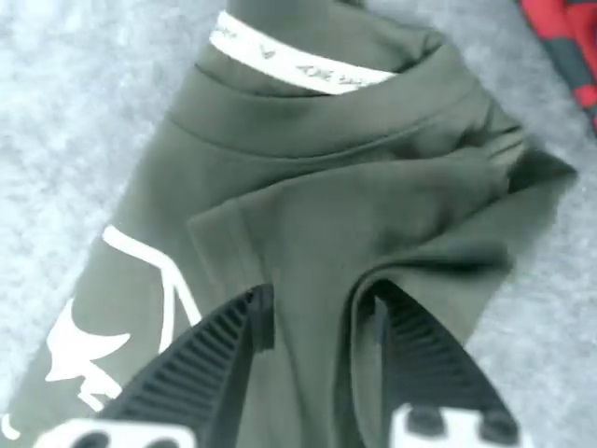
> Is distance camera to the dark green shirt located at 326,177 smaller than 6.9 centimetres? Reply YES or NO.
NO
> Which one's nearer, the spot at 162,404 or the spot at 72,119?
the spot at 162,404
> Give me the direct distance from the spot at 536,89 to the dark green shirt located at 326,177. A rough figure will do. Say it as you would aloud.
eight centimetres
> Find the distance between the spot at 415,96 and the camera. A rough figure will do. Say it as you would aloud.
fourteen centimetres
